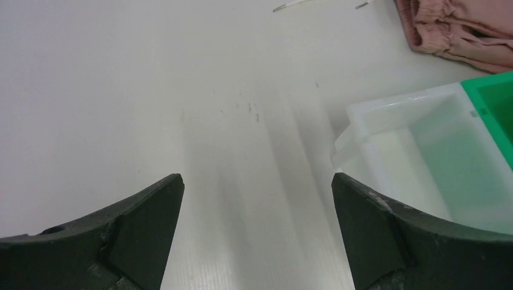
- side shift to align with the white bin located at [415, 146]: 18.5 cm to the right.
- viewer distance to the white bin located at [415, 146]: 30.6 cm.
